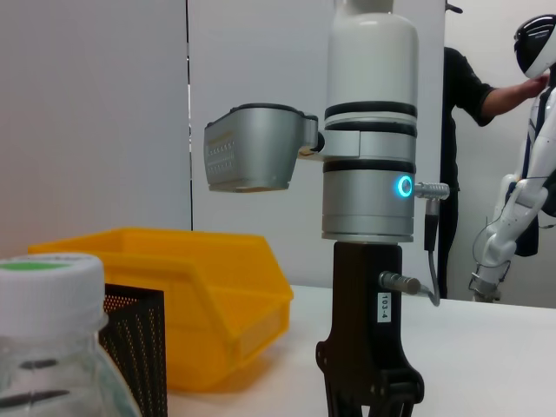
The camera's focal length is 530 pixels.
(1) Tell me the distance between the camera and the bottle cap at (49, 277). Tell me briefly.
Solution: Approximately 13.6 cm.
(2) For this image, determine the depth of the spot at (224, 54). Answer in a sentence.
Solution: Its depth is about 86.3 cm.
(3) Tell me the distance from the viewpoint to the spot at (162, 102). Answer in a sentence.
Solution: I'd say 81.4 cm.
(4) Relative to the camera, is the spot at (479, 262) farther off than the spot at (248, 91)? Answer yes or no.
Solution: Yes.
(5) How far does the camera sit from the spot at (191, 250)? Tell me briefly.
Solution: Somewhere near 58.8 cm.
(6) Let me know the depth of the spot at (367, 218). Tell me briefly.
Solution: Somewhere near 31.7 cm.
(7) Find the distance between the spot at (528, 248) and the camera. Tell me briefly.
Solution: Depth: 182.9 cm.
